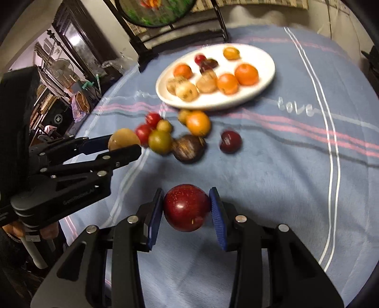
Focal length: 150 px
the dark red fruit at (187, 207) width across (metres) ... 0.035
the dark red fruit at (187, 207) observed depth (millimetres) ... 99
